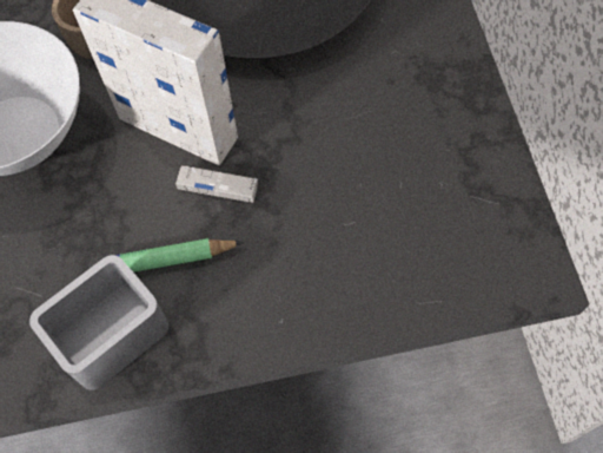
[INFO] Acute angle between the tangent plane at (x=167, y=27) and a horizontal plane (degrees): 0
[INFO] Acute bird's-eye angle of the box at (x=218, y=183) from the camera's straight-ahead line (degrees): 75
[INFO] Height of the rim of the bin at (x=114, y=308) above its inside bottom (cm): 4.5
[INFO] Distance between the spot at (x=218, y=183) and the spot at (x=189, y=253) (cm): 6.8
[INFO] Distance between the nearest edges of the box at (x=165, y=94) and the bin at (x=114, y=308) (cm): 12.3
